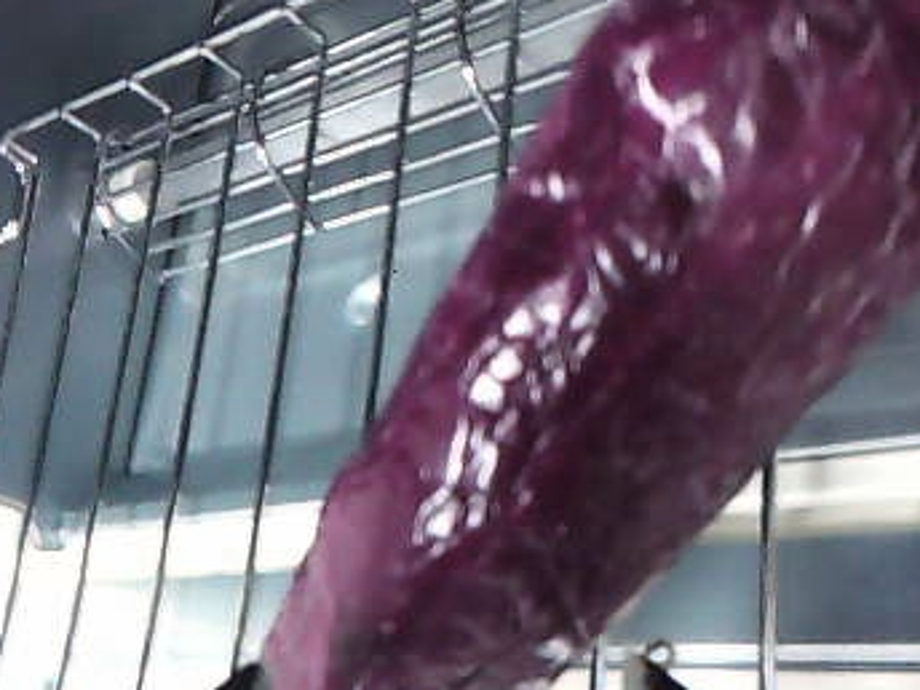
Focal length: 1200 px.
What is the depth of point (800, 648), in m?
0.215
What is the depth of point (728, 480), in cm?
13.0
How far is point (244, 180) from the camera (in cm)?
33.6
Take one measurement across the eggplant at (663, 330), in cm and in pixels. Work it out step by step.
Physical size: about 3.9 cm
Opposite edges: (504, 192), (782, 434)
Size in the image = sqrt((782 - 504)^2 + (434 - 192)^2) = 369 px
